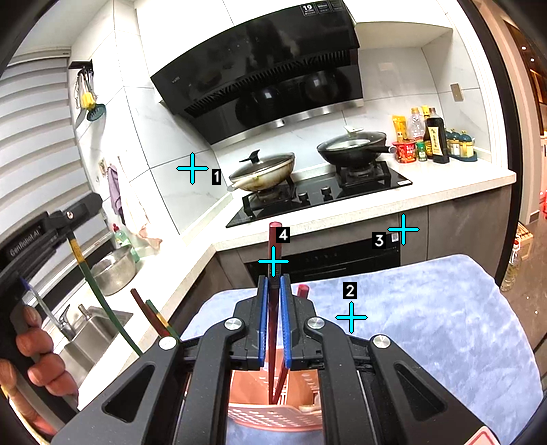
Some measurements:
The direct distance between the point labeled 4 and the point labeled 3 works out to 68 cm.
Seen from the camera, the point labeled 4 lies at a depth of 11 cm.
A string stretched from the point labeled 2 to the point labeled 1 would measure 96 cm.
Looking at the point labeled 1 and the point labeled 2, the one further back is the point labeled 1.
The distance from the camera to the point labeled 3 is 64 cm.
